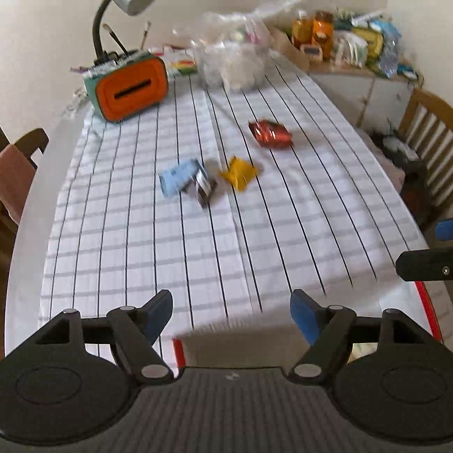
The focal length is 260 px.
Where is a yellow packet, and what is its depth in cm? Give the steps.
Position in the image: (240, 172)
Endpoints: (228, 163), (250, 182)
Size in pixels = √((250 - 228)² + (182 - 163)²) = 29 px
Real size ≈ 5.3 cm
Distance = focal length · real size / size in pixels = 260 · 5.3 / 29 = 47.5 cm
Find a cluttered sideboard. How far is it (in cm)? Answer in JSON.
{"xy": [349, 45], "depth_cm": 65.2}
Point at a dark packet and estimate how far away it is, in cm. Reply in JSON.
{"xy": [205, 190], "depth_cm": 41.6}
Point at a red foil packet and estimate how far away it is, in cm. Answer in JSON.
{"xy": [271, 134], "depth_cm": 44.7}
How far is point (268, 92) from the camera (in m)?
0.644
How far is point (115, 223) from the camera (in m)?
0.419
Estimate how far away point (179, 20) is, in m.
0.718
